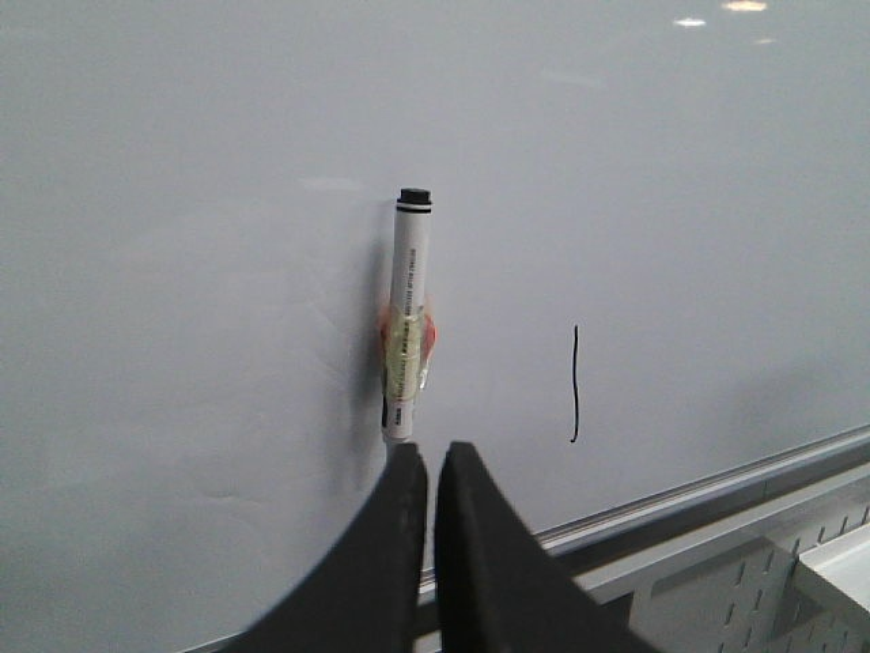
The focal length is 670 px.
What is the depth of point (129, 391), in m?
0.259
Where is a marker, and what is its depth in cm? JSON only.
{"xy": [405, 323], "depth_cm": 28.9}
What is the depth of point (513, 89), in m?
0.306
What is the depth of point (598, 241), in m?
0.361
